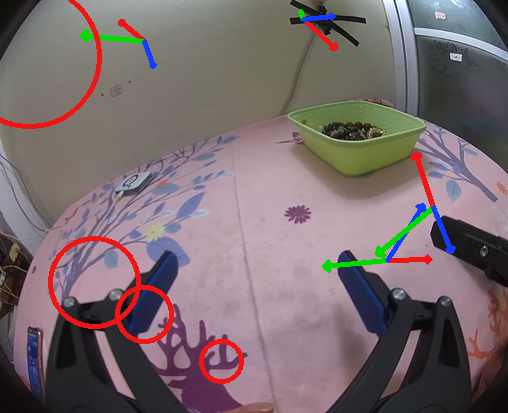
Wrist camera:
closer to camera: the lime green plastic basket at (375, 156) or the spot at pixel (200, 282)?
the spot at pixel (200, 282)

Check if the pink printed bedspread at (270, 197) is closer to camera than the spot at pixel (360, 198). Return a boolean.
false

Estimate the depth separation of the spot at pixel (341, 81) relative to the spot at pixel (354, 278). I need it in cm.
32.2 cm

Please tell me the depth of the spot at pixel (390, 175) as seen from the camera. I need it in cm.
20.2 cm

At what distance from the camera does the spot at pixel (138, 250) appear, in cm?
20.5 cm

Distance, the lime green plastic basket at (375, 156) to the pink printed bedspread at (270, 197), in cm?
13.3 cm

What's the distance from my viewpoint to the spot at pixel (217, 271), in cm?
16.3 cm

